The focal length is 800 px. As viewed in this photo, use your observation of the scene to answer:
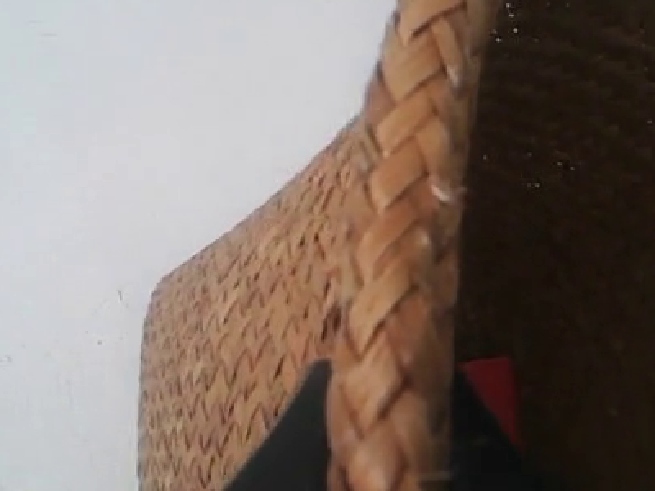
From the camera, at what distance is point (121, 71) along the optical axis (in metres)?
0.51

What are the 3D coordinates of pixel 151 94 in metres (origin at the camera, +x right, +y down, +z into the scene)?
(-0.109, -0.094, 0.503)

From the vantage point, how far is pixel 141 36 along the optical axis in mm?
532

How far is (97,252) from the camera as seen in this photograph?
42.8cm

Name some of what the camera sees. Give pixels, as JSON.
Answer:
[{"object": "basket", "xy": [639, 174]}]

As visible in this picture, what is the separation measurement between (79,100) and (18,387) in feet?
0.61

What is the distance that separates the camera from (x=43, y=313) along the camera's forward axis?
15.80 inches

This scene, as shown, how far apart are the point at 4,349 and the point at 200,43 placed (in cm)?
24.7

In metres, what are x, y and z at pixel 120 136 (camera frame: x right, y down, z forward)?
(-0.121, -0.064, 0.478)

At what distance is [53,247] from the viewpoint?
1.390ft

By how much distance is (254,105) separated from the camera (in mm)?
517

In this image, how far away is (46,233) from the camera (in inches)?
16.86

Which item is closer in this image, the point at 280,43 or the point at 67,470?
the point at 67,470

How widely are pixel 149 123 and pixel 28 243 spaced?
0.352 ft

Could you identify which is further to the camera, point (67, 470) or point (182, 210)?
point (182, 210)

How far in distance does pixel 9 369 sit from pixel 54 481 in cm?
5.8

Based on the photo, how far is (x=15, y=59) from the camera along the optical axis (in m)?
0.49
